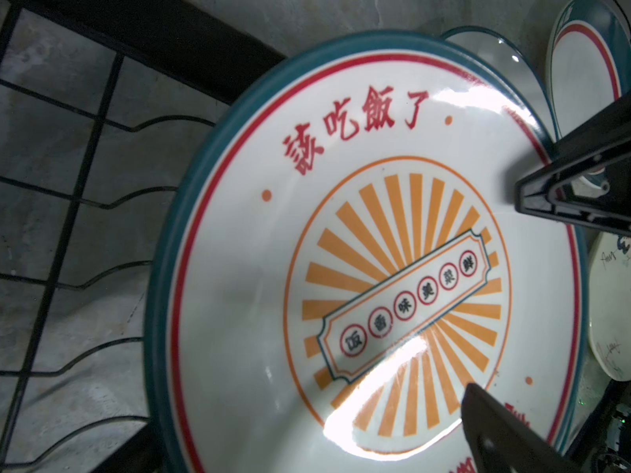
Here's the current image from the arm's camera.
* **forward reach from the gripper tips to the dish rack @ (159, 33) (metres):** 0.077
* **TCP lateral offset to the dish rack @ (159, 33) (metres; use signs: + is right):** -0.075
